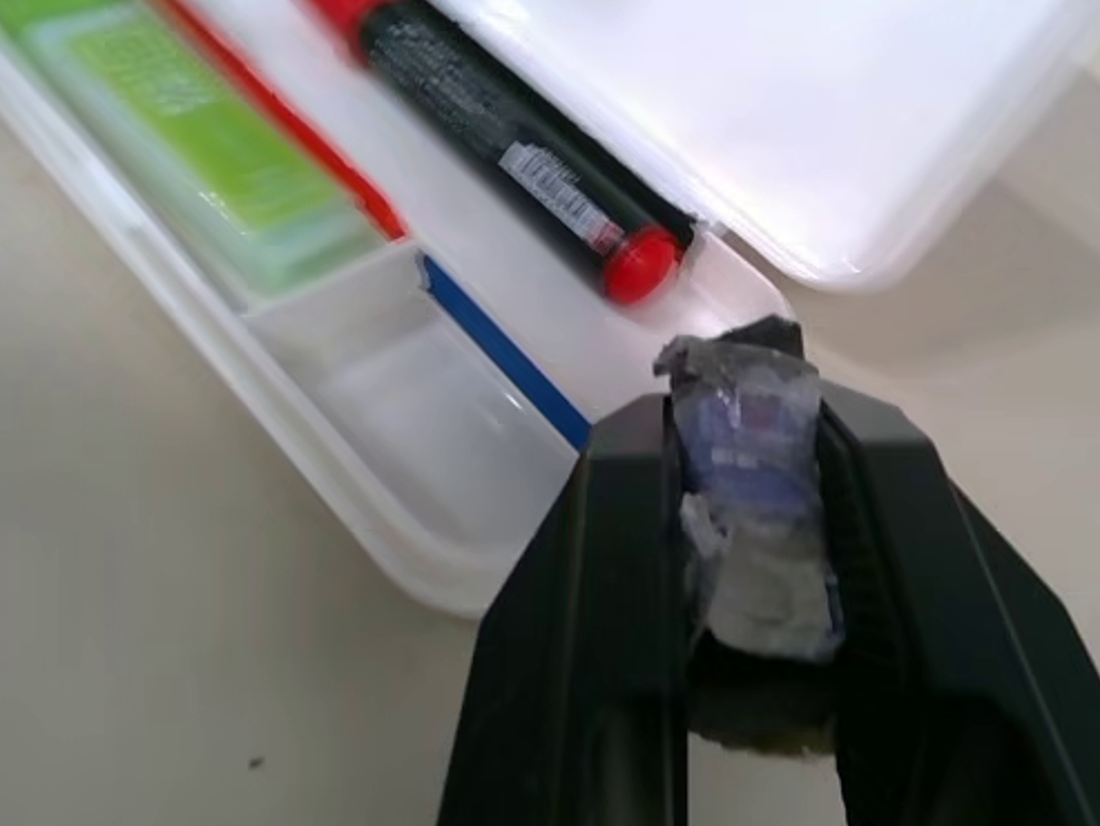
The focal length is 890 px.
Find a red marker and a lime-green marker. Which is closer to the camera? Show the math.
Red marker: at (469, 97), depth ≈ 18.3 cm
Lime-green marker: at (266, 219), depth ≈ 15.5 cm
Compare the depths: 15.5 < 18.3
Closer: lime-green marker
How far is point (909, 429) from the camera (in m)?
0.08
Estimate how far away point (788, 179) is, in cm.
17.3
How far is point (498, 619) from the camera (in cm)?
6.5
